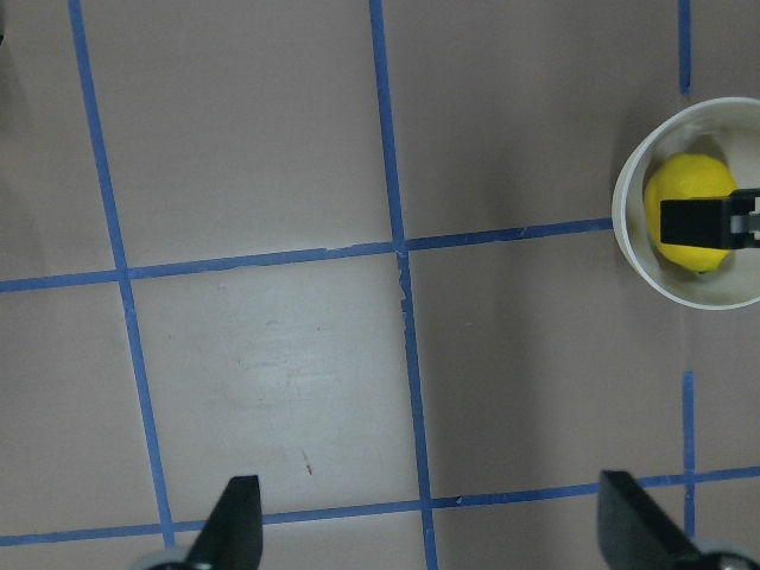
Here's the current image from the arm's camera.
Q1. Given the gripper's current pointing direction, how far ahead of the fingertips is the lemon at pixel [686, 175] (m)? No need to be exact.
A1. approx. 0.26 metres

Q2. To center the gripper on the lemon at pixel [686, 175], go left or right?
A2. right

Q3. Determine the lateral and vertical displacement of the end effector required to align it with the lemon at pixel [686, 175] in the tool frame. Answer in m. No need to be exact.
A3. right 0.21 metres / up 0.11 metres

